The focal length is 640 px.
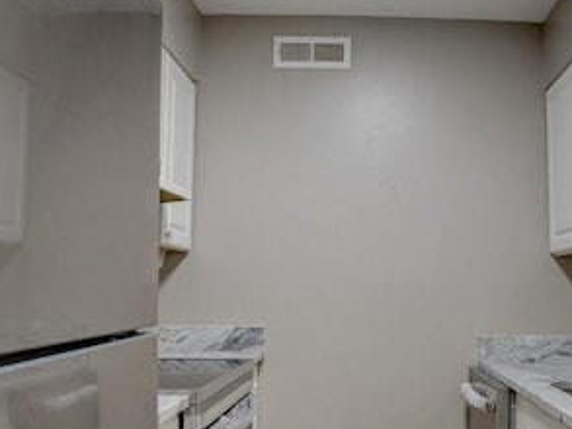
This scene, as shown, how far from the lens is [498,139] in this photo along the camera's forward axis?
297 cm

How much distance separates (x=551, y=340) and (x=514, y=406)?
2.64 feet

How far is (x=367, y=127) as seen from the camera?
306 cm

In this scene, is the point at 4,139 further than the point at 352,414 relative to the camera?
No

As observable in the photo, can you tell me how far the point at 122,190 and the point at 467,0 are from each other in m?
2.37

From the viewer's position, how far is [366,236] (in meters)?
3.00

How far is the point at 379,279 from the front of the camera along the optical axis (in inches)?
117

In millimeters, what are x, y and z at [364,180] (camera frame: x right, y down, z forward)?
(380, -156, 3035)

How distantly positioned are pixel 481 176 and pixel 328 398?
128cm

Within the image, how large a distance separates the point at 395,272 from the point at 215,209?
0.89 meters

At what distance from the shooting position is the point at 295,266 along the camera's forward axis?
3030mm

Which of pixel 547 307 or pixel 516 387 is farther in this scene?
pixel 547 307

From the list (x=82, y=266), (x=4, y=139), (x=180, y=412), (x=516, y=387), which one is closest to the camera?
(x=4, y=139)

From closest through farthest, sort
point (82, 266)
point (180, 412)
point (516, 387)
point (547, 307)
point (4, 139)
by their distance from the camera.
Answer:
1. point (4, 139)
2. point (82, 266)
3. point (180, 412)
4. point (516, 387)
5. point (547, 307)

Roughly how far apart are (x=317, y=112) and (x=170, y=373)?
1405 millimetres

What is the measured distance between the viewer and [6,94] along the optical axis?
2.19 feet

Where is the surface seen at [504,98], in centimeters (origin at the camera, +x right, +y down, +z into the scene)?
(105, -55, 299)

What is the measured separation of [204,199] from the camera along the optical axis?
10.2ft

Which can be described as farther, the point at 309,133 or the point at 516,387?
the point at 309,133

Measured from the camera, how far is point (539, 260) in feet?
9.38

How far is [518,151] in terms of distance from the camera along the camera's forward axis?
9.67ft

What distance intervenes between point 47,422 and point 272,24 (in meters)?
2.72

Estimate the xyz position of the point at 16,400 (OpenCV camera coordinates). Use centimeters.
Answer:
(-25, 18, 64)
